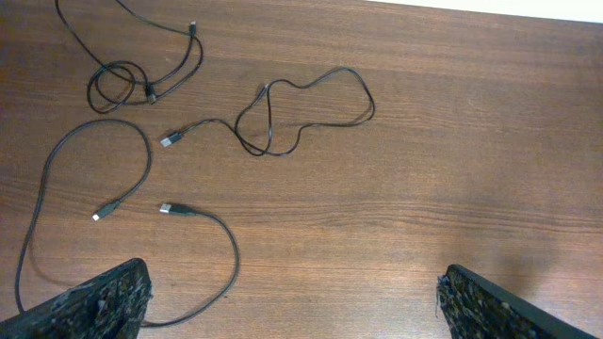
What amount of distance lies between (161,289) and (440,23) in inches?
25.85

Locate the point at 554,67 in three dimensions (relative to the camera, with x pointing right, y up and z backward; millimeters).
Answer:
(482, 197, -578)

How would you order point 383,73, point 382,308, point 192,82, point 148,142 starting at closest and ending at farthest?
point 382,308 → point 148,142 → point 192,82 → point 383,73

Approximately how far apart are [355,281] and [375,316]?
0.06 metres

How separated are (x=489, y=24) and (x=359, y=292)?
558mm

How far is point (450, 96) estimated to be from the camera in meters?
0.54

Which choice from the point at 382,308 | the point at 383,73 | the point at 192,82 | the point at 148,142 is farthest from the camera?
the point at 383,73

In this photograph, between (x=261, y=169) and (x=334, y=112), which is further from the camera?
(x=334, y=112)

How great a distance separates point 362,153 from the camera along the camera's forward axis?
49.5 centimetres

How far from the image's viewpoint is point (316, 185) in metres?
0.47

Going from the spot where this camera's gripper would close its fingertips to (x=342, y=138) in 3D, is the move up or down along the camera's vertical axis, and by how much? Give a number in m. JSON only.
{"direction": "up", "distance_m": 0.085}

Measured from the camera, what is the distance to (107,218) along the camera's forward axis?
1.422 feet

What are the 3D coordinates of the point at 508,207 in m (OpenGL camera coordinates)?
(0.337, -0.061, -0.496)

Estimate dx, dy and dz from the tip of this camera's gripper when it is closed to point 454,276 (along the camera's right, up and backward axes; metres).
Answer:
(0.046, 0.002, 0.004)

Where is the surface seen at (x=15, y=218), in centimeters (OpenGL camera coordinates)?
(-39.9, -6.8, -42.1)

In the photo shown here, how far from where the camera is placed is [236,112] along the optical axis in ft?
1.62

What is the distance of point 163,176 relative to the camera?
1.497 ft

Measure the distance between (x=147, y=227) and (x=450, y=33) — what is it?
62.3cm

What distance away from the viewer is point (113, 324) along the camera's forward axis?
79 mm

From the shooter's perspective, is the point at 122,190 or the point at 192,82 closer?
the point at 122,190

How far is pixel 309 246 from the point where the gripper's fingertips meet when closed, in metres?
0.36

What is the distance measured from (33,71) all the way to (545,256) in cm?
86.2

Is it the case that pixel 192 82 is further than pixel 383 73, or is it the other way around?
pixel 383 73

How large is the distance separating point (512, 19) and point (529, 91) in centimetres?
15.8

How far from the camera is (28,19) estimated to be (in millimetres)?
500

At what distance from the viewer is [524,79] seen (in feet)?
1.85

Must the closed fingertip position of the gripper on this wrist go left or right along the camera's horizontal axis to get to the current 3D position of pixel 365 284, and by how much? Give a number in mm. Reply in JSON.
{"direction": "right", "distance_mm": 92}
